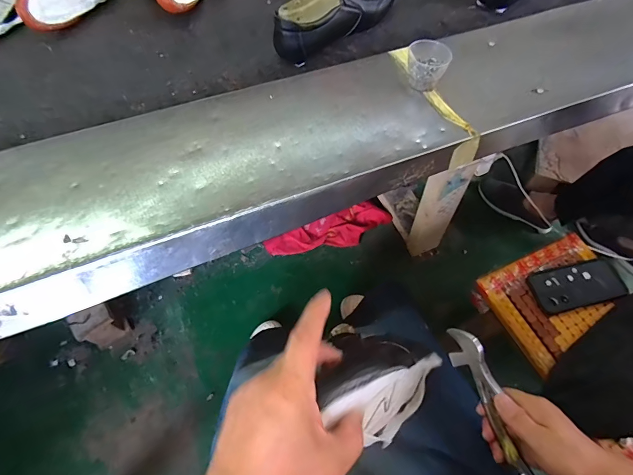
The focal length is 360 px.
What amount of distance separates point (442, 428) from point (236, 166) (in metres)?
0.431

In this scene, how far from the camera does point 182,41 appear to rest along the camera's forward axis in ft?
2.309

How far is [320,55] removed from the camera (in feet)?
2.171

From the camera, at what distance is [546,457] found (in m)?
0.353

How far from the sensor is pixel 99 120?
0.605m

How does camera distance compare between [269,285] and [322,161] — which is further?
[269,285]

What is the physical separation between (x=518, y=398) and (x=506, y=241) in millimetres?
947

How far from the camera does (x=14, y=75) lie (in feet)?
2.201

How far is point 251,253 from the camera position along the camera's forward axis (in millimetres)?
1239

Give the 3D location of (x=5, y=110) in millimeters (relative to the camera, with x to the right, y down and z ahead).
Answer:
(-494, -204, 624)

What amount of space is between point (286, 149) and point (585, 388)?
1.878 feet

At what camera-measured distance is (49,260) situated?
1.460 feet

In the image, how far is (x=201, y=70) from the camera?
660 mm

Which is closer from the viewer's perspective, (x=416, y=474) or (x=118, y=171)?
(x=416, y=474)

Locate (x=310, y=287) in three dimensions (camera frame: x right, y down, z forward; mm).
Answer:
(-14, 164, 1195)

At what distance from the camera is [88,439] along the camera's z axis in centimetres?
99.2

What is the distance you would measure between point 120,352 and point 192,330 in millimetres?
198

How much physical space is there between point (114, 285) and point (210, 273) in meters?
0.770

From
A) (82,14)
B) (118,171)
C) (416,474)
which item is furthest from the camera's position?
(82,14)

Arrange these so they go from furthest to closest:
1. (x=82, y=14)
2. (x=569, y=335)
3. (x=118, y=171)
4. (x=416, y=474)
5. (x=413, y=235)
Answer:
(x=413, y=235), (x=82, y=14), (x=569, y=335), (x=118, y=171), (x=416, y=474)

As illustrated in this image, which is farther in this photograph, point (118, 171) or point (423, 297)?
point (423, 297)

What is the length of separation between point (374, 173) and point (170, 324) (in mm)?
906

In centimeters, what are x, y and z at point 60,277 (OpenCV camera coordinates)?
(-28.7, 4.5, 43.4)
